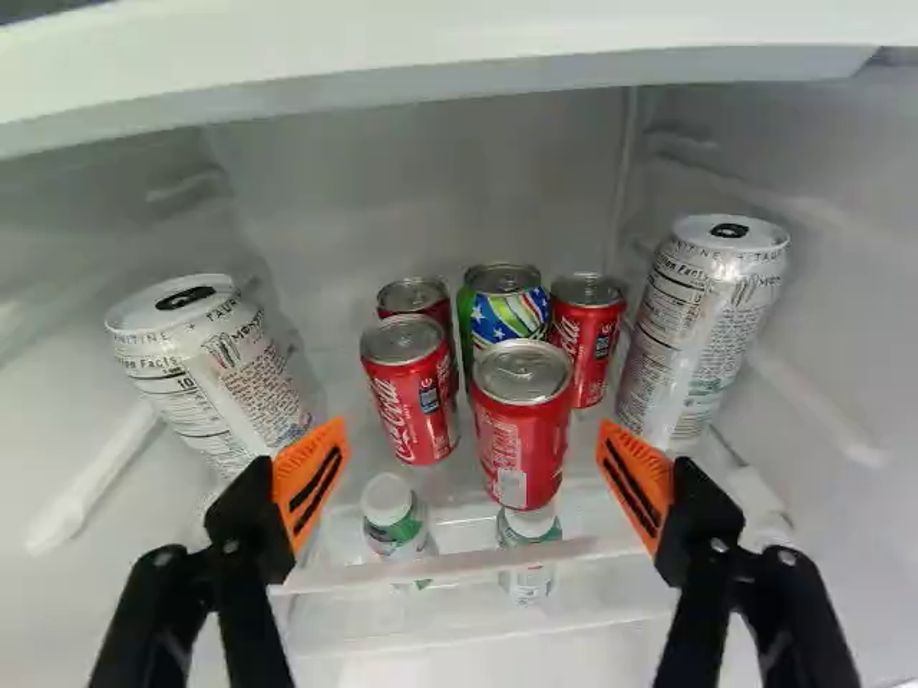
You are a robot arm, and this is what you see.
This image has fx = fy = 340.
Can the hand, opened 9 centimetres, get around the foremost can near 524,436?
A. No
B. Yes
B. Yes
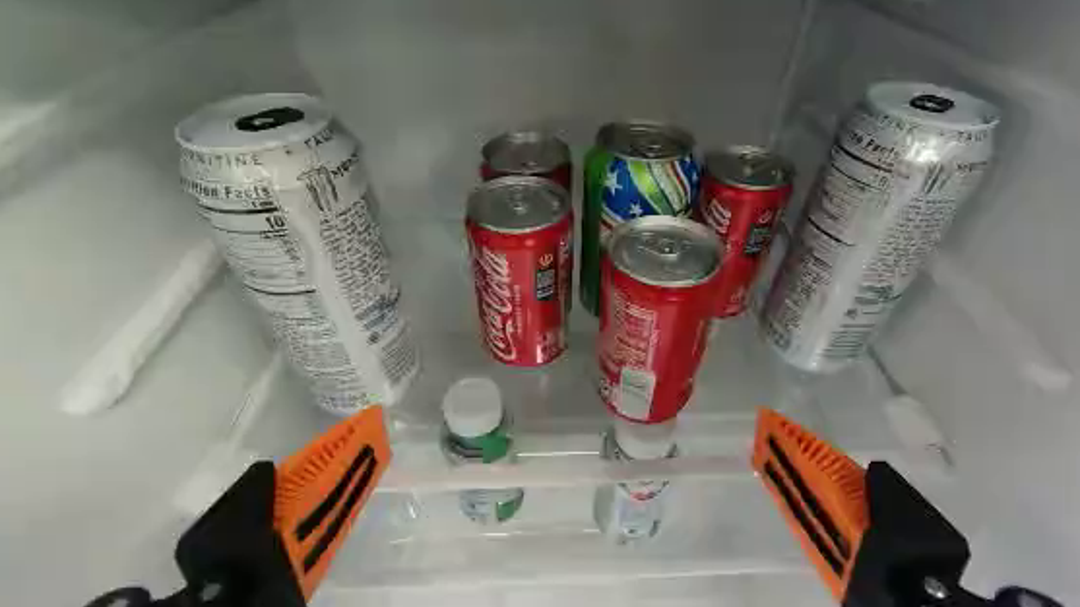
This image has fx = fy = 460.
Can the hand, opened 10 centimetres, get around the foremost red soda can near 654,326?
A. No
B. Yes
B. Yes
